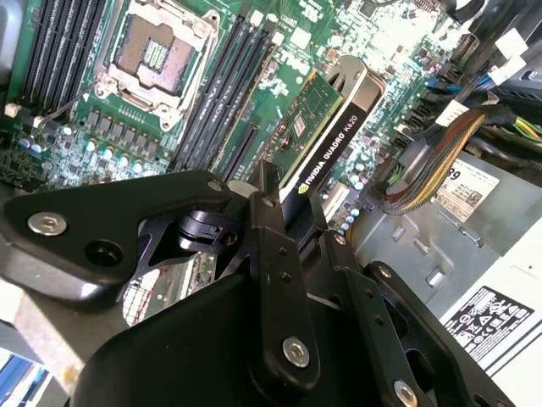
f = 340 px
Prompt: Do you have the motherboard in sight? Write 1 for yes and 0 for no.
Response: 1

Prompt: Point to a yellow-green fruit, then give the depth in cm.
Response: No yellow-green fruit visible

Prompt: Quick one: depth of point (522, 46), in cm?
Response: Roughly 23 centimetres

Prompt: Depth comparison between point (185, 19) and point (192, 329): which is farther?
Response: Point (185, 19)

